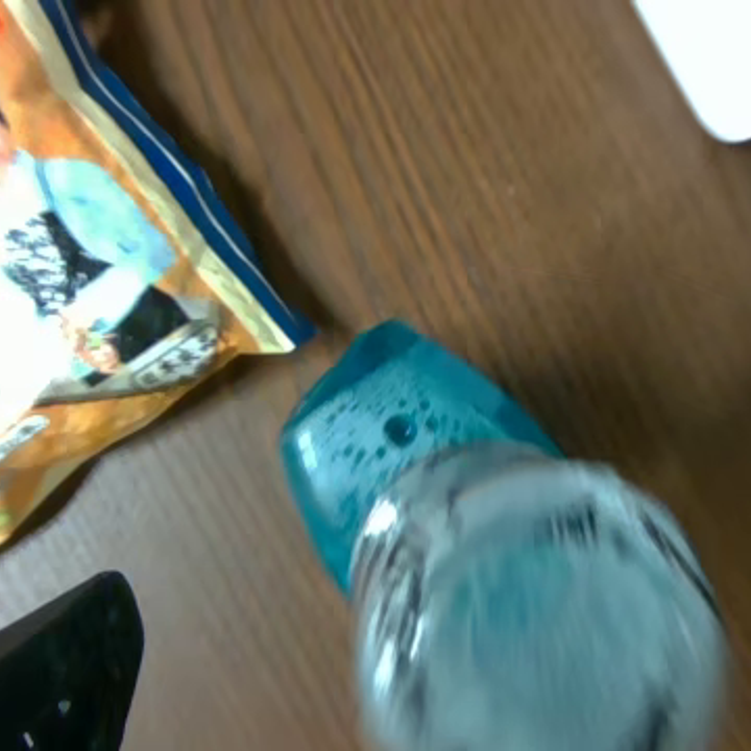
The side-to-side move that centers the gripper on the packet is 4.4 inches to the left.
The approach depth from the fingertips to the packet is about 3.8 inches.
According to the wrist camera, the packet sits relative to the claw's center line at 0.7 inches up.
